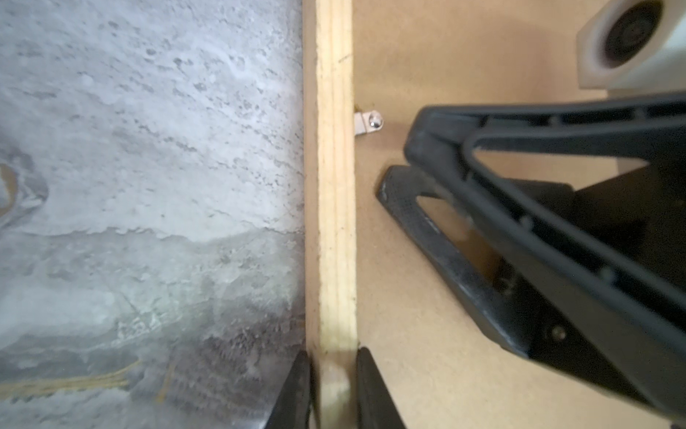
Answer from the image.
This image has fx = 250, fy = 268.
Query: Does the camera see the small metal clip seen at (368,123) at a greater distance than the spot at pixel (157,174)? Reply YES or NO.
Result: YES
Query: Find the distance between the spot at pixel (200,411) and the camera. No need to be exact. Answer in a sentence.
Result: The camera is separated from the spot at pixel (200,411) by 3 inches.
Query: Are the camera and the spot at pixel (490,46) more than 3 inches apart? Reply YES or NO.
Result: YES
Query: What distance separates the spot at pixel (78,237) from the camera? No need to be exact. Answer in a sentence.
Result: Measured from the camera, the spot at pixel (78,237) is 3 inches away.
